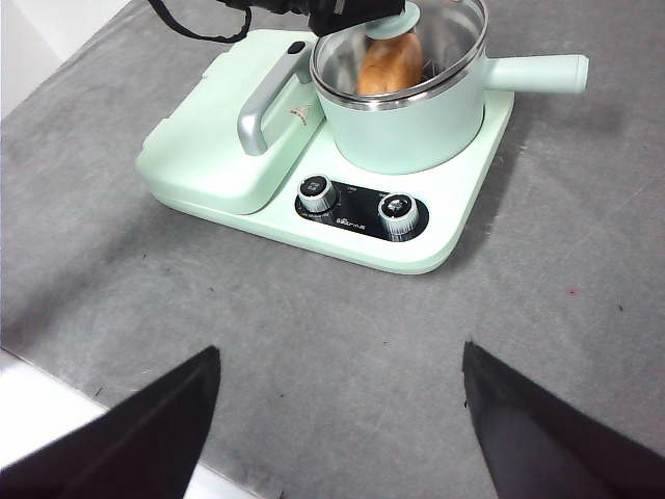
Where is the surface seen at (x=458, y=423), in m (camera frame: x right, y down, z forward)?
(0.091, 0.136, 0.363)

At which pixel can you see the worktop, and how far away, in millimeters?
(343, 344), 423 millimeters

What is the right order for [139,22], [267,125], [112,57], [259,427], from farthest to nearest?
1. [139,22]
2. [112,57]
3. [267,125]
4. [259,427]

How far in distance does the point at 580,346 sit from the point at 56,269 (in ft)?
1.87

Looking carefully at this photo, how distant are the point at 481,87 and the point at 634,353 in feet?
0.82

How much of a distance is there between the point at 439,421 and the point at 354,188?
0.721ft

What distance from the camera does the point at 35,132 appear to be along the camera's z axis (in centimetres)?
76.2

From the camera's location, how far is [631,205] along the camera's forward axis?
431 mm

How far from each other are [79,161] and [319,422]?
541 mm

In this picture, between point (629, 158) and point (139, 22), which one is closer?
point (629, 158)

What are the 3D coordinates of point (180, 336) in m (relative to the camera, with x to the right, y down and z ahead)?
(-0.161, 0.089, 0.472)

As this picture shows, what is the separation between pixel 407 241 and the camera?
403mm

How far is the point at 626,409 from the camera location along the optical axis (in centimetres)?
34.1

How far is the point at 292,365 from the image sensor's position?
0.42 meters

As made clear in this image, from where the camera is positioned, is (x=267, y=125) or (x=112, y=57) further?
(x=112, y=57)

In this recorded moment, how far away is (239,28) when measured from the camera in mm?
794

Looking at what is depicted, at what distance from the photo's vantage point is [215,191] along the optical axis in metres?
0.46

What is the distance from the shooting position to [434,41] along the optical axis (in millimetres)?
440
